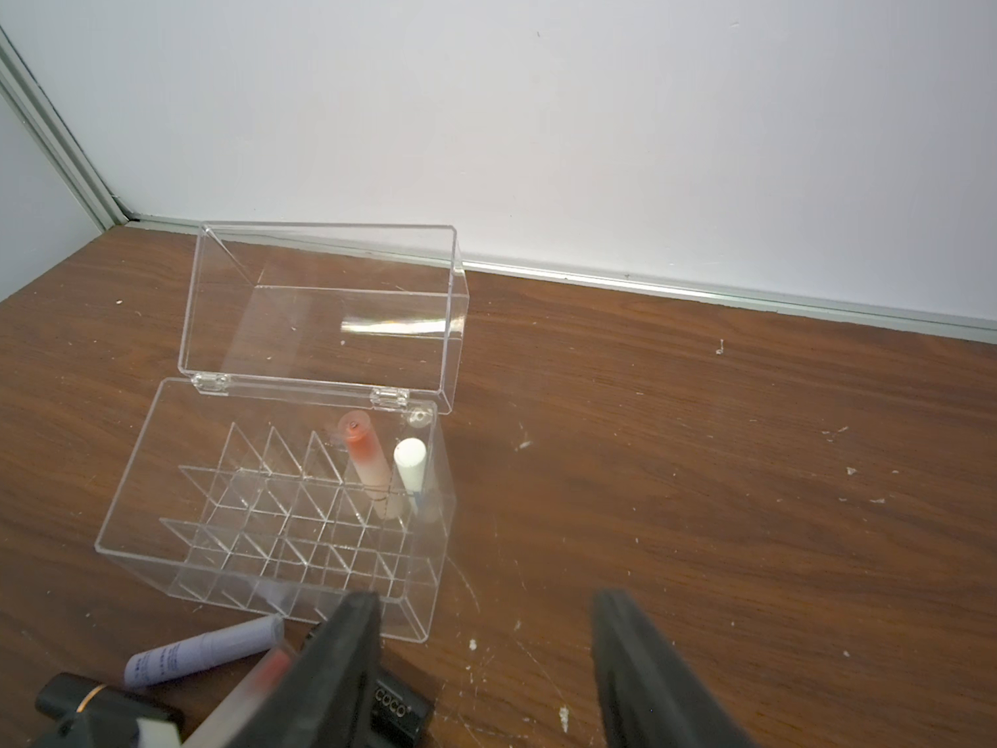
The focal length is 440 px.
How far ahead, along the approach direction, is the pink lipstick at <365, 464> from the gripper fingers?
[a] 8.9 centimeters [b] 15.7 centimeters
Answer: [b]
Relative to the TCP, is the pink lipstick at <365, 464> off to the right?
[a] No [b] Yes
Answer: [a]
